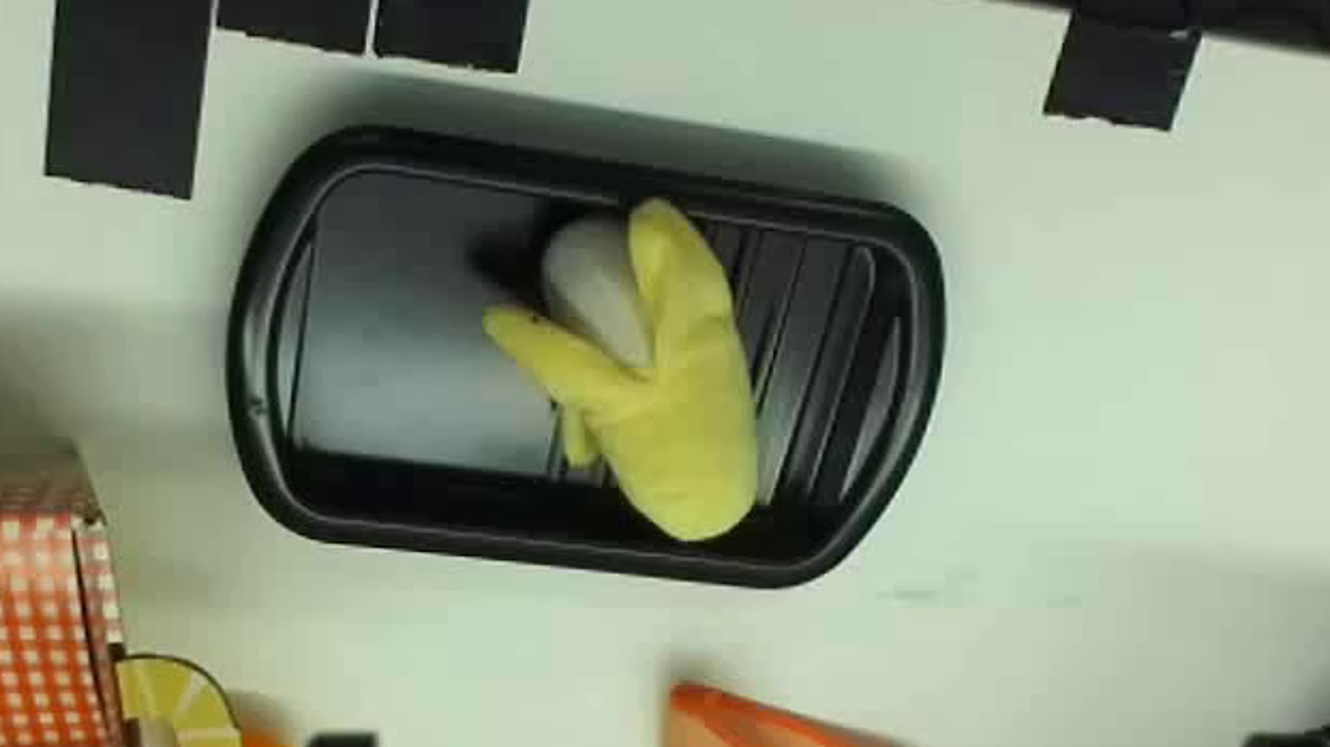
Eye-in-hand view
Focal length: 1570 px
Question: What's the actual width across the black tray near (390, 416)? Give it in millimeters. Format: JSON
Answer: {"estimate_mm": 151}

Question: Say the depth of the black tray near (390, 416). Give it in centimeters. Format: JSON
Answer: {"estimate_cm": 58.6}

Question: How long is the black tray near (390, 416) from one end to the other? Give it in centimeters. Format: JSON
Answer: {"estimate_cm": 25.5}

